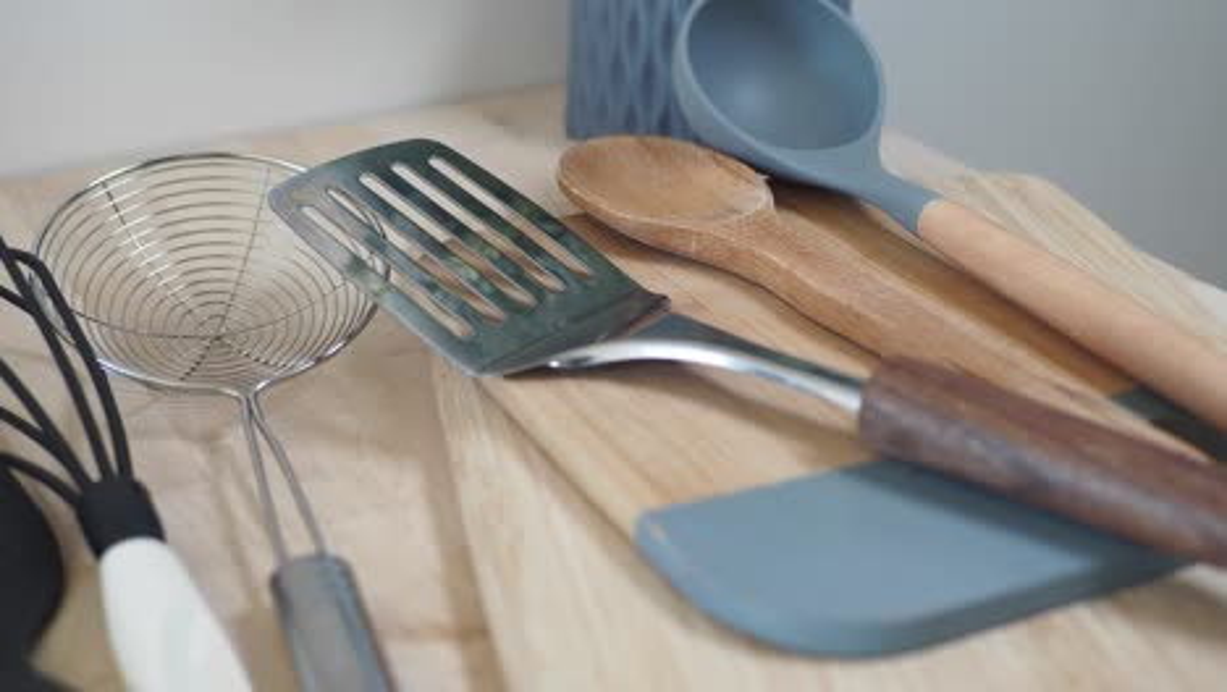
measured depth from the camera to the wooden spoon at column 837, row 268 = 20.7 inches
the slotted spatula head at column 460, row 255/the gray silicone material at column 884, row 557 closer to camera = The gray silicone material
